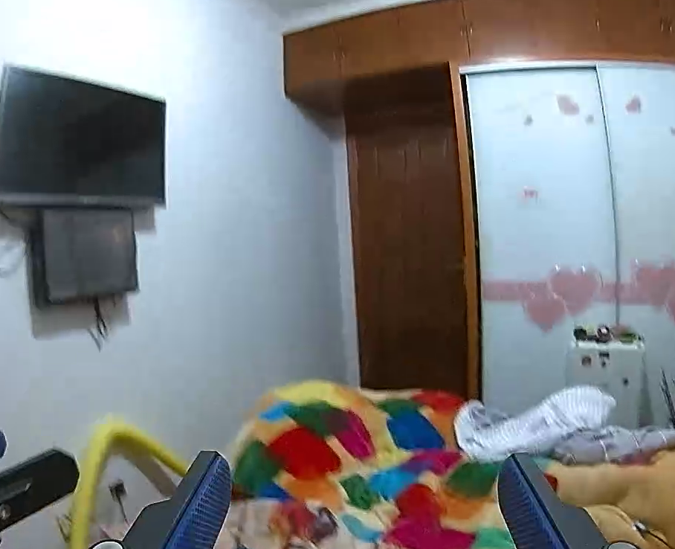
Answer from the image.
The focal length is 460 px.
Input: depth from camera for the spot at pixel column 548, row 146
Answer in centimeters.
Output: 207.4 cm
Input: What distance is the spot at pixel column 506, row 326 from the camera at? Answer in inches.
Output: 86.8 in
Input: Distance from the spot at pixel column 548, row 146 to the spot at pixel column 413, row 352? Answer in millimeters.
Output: 1636 mm
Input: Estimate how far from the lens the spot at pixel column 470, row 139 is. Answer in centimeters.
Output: 225.1 cm
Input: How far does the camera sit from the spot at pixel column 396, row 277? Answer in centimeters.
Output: 309.0 cm
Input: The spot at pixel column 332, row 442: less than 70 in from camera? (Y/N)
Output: Y
